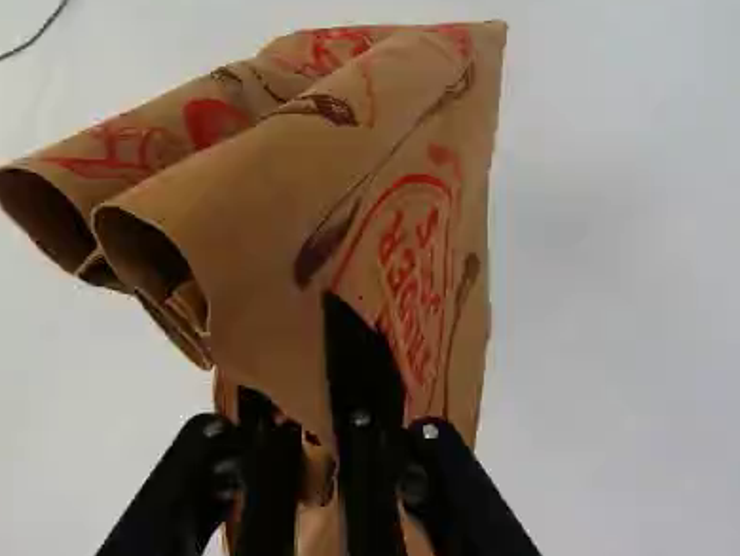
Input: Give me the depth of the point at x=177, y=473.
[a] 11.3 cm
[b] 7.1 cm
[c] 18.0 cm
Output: a
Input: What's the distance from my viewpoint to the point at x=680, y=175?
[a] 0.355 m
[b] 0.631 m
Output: b
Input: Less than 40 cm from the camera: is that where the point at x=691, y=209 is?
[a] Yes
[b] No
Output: b
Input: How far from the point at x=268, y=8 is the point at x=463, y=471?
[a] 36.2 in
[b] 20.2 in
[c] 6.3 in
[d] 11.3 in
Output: a
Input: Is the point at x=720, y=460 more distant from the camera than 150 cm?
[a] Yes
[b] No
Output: b
